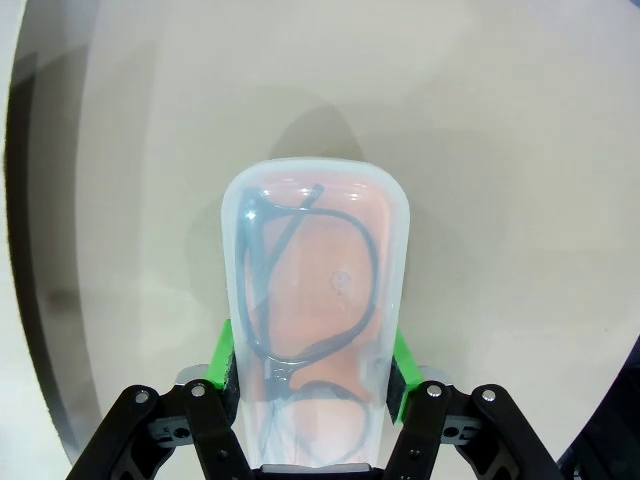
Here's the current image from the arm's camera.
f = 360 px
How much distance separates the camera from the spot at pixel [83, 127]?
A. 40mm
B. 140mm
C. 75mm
B
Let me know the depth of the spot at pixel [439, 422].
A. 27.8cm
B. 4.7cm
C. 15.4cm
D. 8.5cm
D
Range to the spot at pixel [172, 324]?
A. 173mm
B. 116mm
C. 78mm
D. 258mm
A
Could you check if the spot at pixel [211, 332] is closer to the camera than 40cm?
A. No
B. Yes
B
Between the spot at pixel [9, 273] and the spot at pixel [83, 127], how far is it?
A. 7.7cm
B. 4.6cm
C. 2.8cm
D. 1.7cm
A
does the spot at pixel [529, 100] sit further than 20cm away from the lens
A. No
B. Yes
A
